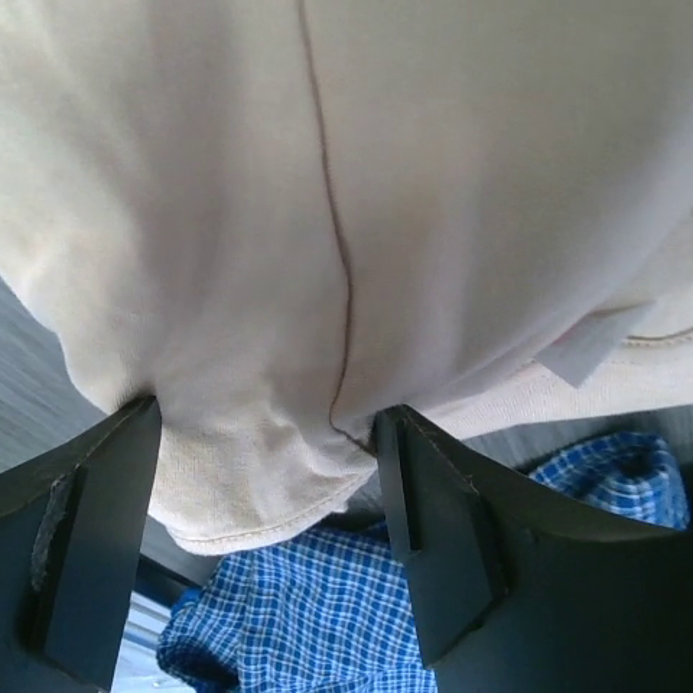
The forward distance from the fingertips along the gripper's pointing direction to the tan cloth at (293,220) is 8mm.
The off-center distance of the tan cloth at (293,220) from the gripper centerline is 6mm to the right.
